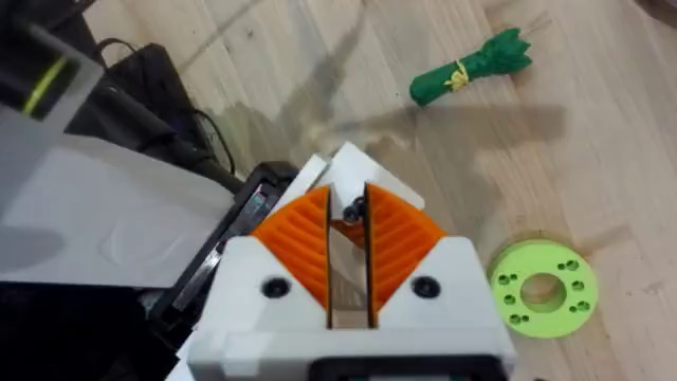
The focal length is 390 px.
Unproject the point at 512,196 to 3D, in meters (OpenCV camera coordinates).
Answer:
(0.152, 0.010, 0.348)

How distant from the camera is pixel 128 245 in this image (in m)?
0.17

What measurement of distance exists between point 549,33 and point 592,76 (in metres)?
0.05

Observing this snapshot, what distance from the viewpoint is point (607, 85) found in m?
0.32

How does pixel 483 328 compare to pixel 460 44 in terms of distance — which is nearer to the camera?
pixel 483 328

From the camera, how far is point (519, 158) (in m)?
0.34

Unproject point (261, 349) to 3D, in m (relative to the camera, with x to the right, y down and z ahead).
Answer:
(-0.020, 0.041, 0.095)

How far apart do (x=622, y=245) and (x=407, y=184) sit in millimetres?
192

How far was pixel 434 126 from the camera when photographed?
0.35 m

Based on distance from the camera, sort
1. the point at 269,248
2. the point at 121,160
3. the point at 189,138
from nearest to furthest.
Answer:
the point at 269,248 < the point at 121,160 < the point at 189,138

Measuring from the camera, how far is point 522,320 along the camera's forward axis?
0.34m

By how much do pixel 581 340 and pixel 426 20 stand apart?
1.061 feet

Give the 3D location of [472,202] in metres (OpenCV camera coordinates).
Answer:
(0.119, 0.016, 0.355)

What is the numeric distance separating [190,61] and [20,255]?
0.950 feet

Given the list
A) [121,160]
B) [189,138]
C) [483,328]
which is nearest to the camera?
[483,328]

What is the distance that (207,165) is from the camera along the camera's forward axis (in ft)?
0.70

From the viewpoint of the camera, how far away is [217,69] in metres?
0.38

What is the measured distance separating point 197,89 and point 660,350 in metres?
0.50

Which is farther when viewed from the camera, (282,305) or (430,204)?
(430,204)

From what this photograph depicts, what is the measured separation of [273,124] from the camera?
0.38 metres

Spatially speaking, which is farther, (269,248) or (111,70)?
(111,70)

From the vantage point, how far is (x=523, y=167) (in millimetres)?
342

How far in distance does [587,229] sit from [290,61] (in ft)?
1.01
